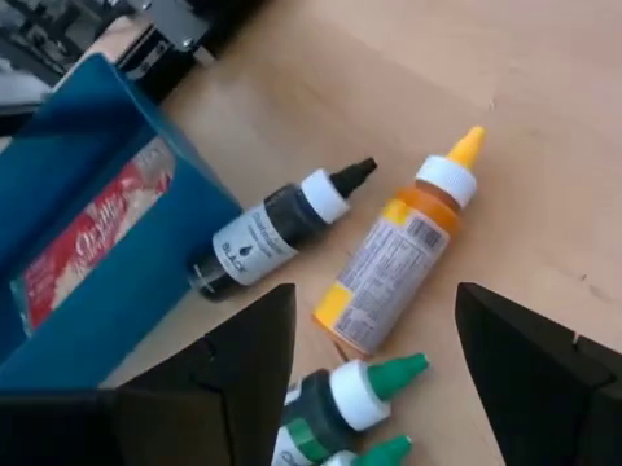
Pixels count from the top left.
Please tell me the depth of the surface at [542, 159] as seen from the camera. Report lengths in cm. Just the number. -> 19.1
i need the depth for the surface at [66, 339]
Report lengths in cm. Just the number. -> 24.1
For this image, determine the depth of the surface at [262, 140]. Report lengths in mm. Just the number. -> 294
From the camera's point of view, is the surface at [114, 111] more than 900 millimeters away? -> No.
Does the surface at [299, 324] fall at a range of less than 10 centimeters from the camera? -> No.
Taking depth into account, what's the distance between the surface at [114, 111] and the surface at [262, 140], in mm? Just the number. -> 140
